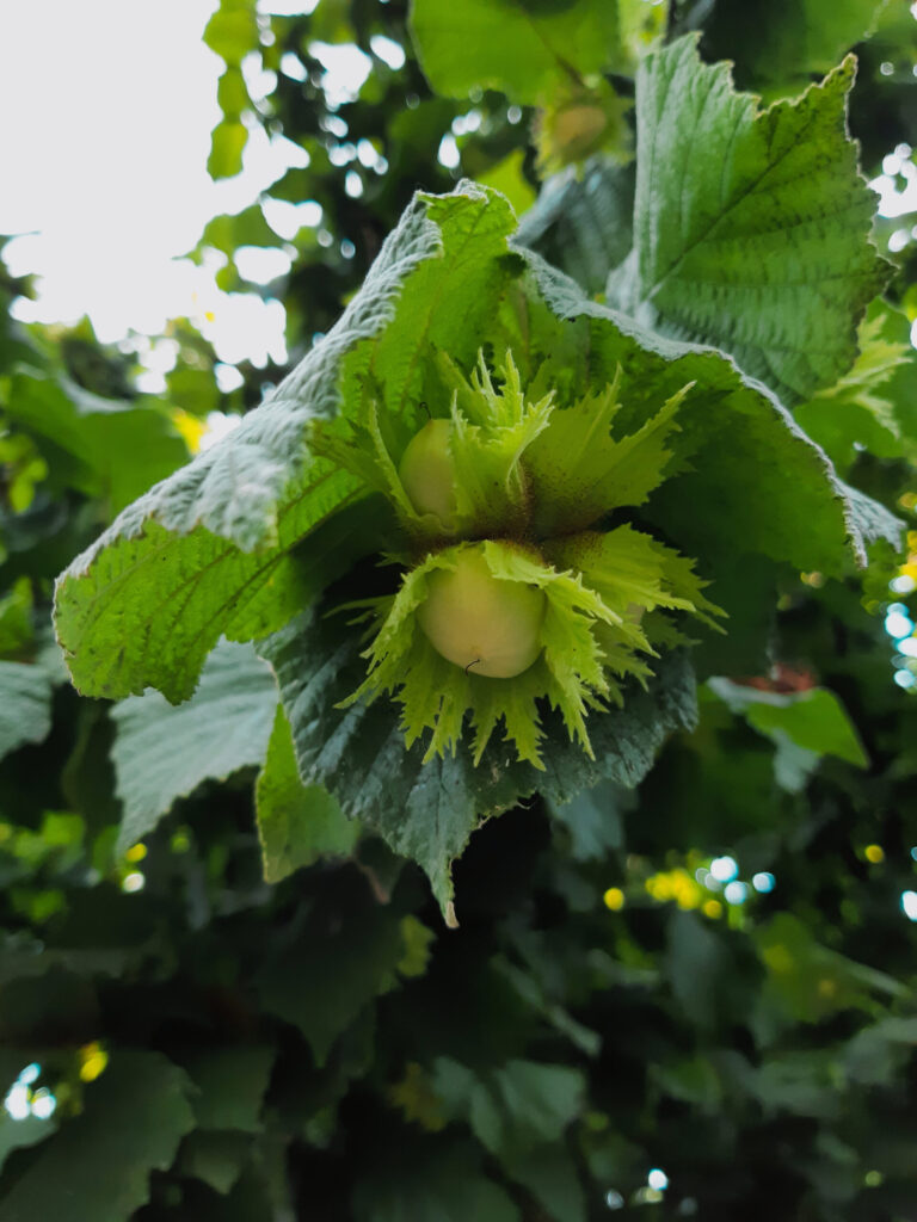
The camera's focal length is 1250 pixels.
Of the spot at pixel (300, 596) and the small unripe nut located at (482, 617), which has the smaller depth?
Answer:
the small unripe nut located at (482, 617)
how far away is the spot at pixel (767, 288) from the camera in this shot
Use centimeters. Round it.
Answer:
19 centimeters
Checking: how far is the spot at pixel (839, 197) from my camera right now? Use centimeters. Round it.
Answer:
17 centimeters
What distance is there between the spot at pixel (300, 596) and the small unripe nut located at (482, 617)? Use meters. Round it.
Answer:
0.03 meters
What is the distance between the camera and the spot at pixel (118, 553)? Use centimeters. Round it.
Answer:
14 centimeters
